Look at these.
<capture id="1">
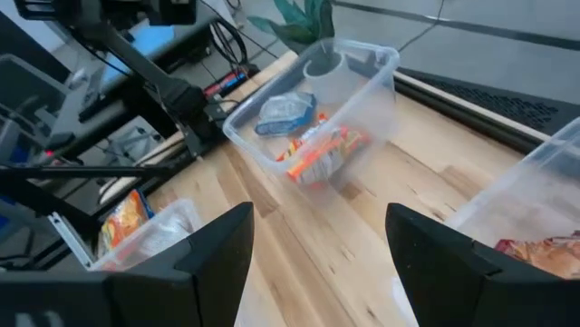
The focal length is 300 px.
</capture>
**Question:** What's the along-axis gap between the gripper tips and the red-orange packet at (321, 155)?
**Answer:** About 0.295 m

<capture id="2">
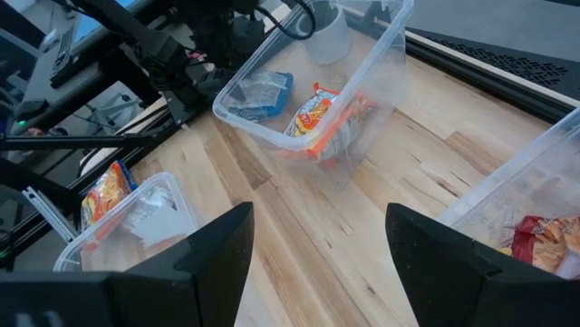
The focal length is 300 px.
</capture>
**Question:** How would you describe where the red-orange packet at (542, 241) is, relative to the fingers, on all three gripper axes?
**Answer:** Right by 0.156 m, down by 0.060 m, forward by 0.070 m

